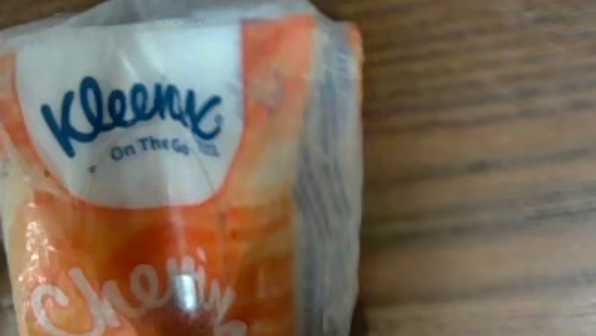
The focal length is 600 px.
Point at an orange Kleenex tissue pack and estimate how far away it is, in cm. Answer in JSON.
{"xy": [169, 103], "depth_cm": 7.9}
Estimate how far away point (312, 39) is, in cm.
7.9
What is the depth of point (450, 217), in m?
0.10
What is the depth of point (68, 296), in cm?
8.9
